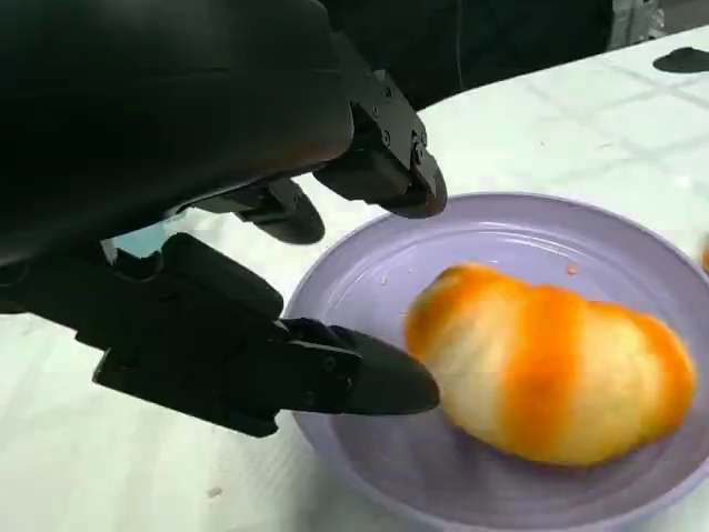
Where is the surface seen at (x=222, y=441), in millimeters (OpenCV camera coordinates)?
(-65, 87, 217)

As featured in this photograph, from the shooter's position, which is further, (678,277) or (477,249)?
(477,249)

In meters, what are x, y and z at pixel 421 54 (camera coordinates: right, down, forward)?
(0.106, -0.336, 0.689)

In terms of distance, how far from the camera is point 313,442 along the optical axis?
0.176m

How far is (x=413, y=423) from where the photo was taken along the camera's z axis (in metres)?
0.199

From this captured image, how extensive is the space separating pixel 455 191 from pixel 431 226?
84 millimetres

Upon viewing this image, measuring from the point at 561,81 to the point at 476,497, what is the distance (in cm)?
46.9

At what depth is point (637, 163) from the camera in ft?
1.082

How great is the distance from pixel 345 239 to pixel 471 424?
0.143 metres

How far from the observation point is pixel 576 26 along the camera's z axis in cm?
71.3

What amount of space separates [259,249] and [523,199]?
0.640 ft

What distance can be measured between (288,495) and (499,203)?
0.204 m

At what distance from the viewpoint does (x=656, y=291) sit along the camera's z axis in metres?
0.219

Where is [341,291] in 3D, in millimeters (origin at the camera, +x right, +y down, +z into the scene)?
(-7, 15, 258)

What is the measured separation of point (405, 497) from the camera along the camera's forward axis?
0.166 meters

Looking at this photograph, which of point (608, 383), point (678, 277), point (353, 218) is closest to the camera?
point (608, 383)

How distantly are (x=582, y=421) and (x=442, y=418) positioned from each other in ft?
0.235

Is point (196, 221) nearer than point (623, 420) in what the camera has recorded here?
No

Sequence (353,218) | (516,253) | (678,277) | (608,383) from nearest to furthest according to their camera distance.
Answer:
(608,383) → (678,277) → (516,253) → (353,218)

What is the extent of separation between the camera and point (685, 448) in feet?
0.510

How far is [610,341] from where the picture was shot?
144 mm

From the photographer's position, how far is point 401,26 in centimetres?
65.7

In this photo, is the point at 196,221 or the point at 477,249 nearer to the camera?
the point at 477,249
